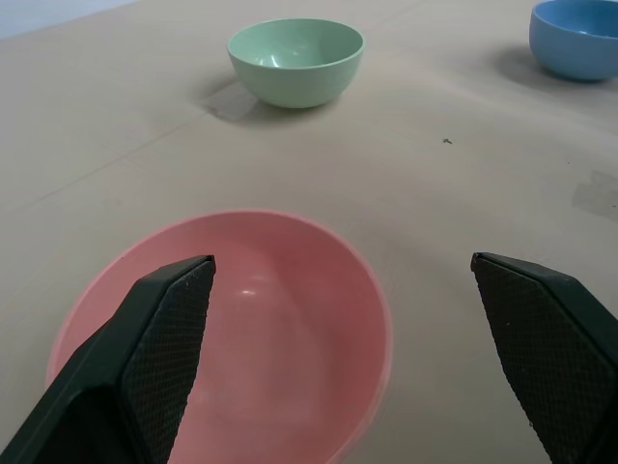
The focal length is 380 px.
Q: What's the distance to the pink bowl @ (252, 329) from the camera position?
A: 207mm
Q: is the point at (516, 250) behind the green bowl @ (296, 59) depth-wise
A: no
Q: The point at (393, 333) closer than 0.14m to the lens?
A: no
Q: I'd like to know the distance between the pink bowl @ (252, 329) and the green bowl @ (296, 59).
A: 297mm
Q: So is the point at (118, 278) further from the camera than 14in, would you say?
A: no
